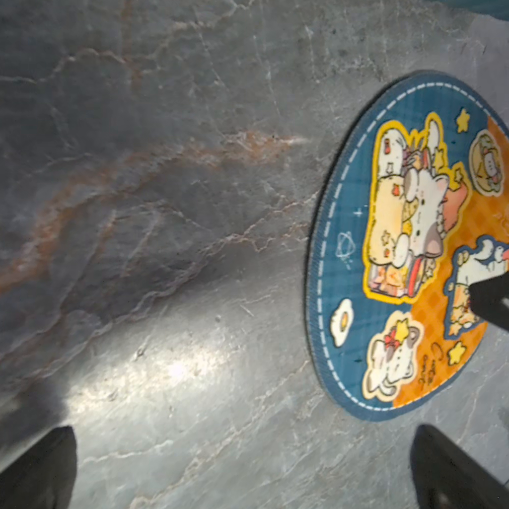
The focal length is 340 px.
the blue-and-orange coaster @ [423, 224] ahead of fingertips along the gripper's axis - 104 mm.
the blue-and-orange coaster left/right of gripper - Right.
